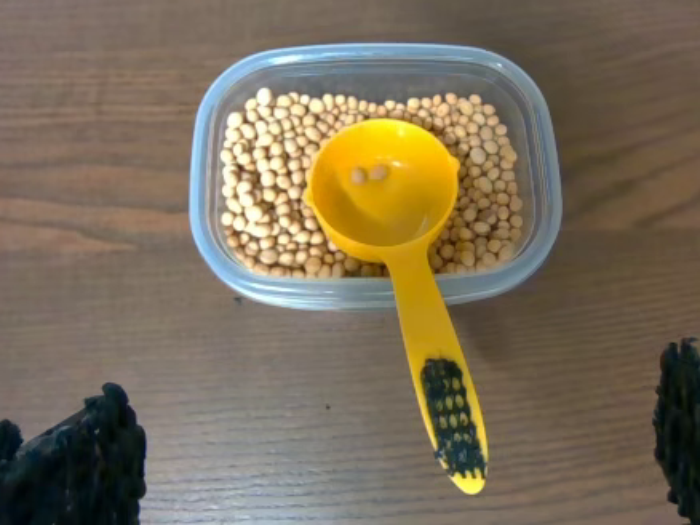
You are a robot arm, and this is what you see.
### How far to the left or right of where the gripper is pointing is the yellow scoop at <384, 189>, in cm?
0.2 cm to the right

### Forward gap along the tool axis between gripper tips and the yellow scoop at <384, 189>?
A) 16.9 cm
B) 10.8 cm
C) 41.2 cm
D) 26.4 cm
A

